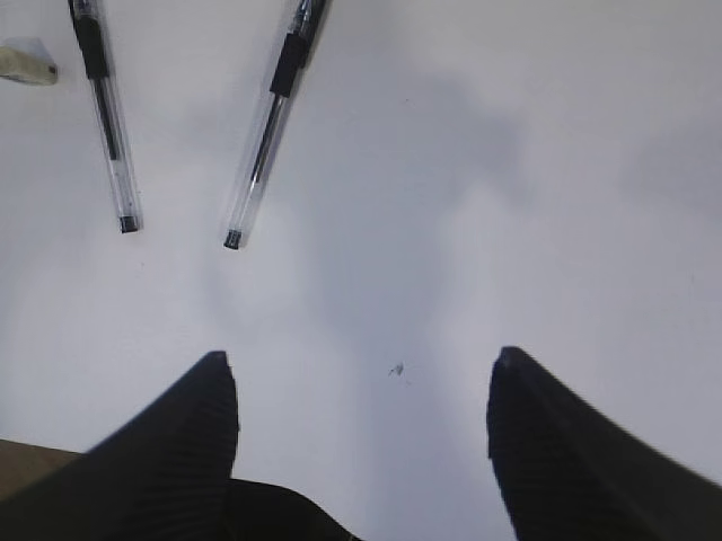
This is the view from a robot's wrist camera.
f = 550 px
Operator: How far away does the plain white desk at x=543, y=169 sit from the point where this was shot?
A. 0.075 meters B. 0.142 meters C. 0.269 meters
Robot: C.
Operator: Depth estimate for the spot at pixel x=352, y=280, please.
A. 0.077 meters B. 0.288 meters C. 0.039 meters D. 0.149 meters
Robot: B.
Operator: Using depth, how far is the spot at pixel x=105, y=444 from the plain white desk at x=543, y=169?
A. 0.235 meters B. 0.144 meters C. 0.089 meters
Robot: A.
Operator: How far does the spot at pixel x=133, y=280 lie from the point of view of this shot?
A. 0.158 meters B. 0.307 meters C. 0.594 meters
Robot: B.
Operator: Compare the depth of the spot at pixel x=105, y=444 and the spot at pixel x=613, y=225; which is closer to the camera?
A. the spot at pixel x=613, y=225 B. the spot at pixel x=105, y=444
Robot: B.
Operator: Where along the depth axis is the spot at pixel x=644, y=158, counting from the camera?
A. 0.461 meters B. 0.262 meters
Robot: B.
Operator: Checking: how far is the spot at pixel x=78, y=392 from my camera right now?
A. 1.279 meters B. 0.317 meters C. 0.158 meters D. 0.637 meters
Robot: B.
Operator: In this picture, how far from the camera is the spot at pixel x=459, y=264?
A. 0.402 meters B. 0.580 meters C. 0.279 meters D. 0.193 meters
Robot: C.
